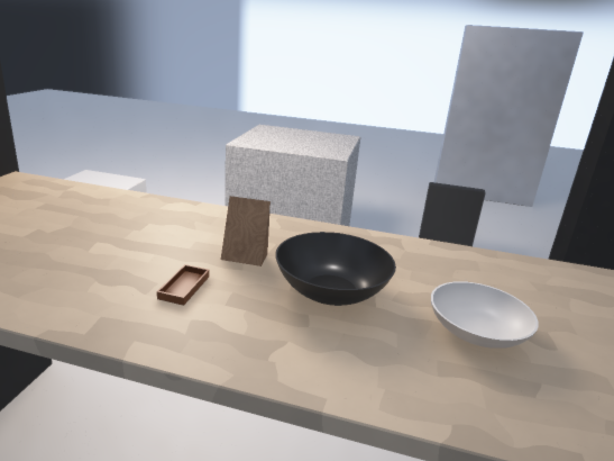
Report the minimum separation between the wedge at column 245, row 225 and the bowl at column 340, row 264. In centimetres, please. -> 4.8
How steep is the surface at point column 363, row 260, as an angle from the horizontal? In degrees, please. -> 53
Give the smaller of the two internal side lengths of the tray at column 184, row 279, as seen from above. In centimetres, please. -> 4.0
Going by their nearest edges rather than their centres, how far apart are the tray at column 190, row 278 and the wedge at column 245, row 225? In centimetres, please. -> 6.0
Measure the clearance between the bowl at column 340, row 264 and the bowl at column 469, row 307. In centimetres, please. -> 6.0
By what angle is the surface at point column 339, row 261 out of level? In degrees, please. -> 44
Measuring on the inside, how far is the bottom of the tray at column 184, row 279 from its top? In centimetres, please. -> 1.1
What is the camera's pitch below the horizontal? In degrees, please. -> 25
